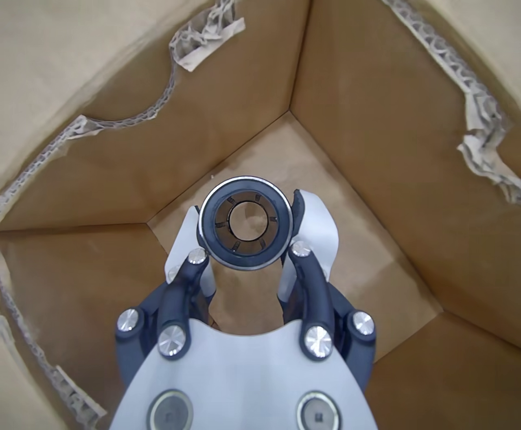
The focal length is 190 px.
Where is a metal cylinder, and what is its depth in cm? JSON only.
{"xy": [209, 224], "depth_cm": 10.0}
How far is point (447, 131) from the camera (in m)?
0.084
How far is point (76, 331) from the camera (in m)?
0.101
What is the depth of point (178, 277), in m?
0.080
